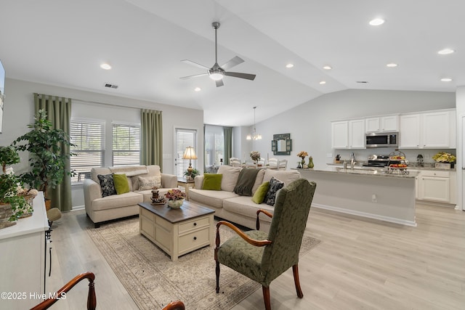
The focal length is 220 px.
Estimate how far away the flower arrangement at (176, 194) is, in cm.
311.1
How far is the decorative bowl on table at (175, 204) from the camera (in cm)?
306.2
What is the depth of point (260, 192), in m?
3.40
